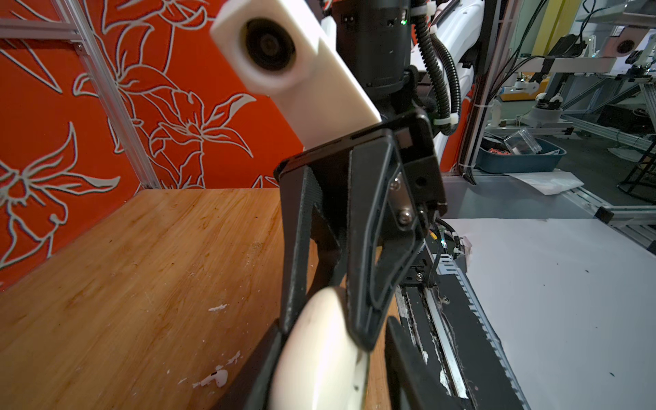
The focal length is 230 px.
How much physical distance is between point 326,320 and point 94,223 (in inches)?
32.34

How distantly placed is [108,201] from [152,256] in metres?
0.320

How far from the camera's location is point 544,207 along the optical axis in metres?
0.572

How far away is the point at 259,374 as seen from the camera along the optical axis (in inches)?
2.49

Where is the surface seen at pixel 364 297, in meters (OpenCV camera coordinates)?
(0.011, 0.033, 0.080)

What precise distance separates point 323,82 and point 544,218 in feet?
2.171

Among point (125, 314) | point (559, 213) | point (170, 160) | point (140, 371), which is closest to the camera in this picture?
point (140, 371)

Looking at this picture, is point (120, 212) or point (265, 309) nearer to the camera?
point (265, 309)

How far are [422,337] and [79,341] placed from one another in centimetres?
50.5

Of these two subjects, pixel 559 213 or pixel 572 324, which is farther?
pixel 559 213

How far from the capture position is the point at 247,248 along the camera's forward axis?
1.609 feet

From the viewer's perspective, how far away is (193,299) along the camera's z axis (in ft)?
1.291

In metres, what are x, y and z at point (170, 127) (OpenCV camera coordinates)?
(-0.494, -0.196, 0.694)

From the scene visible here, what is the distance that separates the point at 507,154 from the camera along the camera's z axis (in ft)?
2.271

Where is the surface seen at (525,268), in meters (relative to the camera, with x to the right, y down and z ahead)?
(0.353, 0.122, 0.422)

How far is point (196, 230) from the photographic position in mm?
546

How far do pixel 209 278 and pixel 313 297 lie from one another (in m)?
0.423

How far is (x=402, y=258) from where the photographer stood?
0.116 m

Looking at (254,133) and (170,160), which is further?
(170,160)

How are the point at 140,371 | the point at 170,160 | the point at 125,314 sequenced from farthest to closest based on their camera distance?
the point at 170,160, the point at 125,314, the point at 140,371

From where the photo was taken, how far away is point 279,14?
3.20 inches

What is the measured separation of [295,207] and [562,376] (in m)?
0.405

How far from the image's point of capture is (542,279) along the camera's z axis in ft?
1.308
